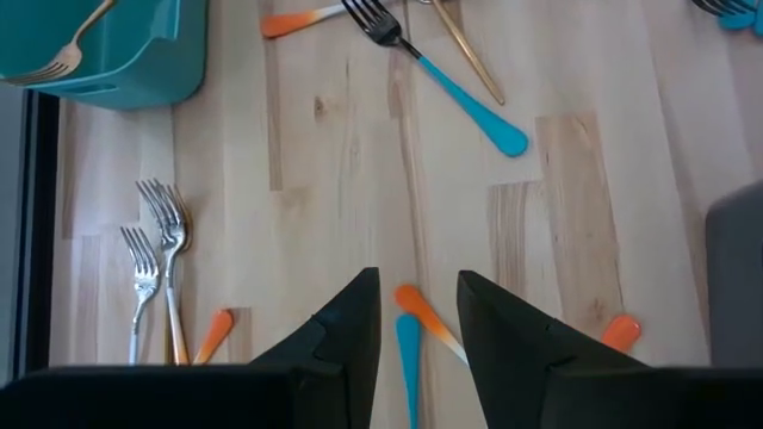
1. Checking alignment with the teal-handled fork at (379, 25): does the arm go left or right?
Left.
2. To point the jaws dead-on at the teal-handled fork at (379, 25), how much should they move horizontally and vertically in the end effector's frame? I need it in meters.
0.015 meters left, 0.098 meters up.
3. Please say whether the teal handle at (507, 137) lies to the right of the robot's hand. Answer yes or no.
Yes.
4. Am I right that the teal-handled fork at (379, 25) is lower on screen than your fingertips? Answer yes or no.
No.
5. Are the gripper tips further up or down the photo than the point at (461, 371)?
Up.
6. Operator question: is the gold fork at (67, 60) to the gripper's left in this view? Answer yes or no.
Yes.
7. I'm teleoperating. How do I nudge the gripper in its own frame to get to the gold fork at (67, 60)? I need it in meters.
0.278 meters left, 0.071 meters up, 0.250 meters forward.
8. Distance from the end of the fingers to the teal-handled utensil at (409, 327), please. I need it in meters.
0.193 meters.
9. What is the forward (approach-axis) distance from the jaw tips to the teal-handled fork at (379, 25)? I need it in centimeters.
26.6 centimeters.
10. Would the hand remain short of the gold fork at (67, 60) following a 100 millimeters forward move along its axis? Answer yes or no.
Yes.
